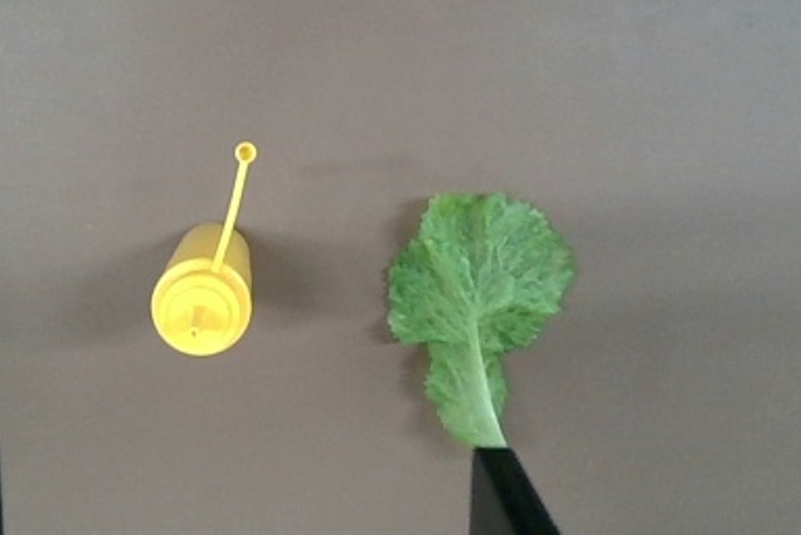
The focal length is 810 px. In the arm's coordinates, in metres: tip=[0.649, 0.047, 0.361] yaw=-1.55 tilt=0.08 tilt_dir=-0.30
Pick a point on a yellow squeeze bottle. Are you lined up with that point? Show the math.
Yellow squeeze bottle: pixel (200, 294)
Where the gripper would land: (261, 243)
Error right in the image ≈ -0.027 m
Error up in the image ≈ -0.003 m
Image right, in the arm's axes = (cos(yaw), sin(yaw)) = (cos(-1.55), sin(-1.55)) = (0.021, -1.000)
Image up, in the arm's axes = (-sin(yaw), cos(yaw)) = (1.000, 0.021)
Move = error right × image right + error up × image up = -0.027 × (0.021, -1.000) + (-0.003) × (1.000, 0.021) = (-0.004, 0.027) m
Target = tip + move = (0.649, 0.047) + (-0.004, 0.027) = (0.645, 0.074) m
Length of the move = √((-0.004)² + 0.027²) = 0.027 m
Lined up (within 0.02 m)? 0.027 ≥ 0.02, so no
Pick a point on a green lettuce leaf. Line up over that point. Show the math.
Green lettuce leaf: pixel (483, 273)
Where the gripper would land: (261, 243)
Error right in the image ≈ 0.142 m
Error up in the image ≈ -0.020 m
Image right, in the arm's axes = (cos(yaw), sin(yaw)) = (cos(-1.55), sin(-1.55)) = (0.021, -1.000)
Image up, in the arm's axes = (-sin(yaw), cos(yaw)) = (1.000, 0.021)
Move = error right × image right + error up × image up = 0.142 × (0.021, -1.000) + (-0.020) × (1.000, 0.021) = (-0.017, -0.142) m
Target = tip + move = (0.649, 0.047) + (-0.017, -0.142) = (0.632, -0.095) m
Length of the move = √((-0.017)² + (-0.142)²) = 0.143 m
Lined up before moving (within 0.02 m)? 0.143 ≥ 0.02, so no
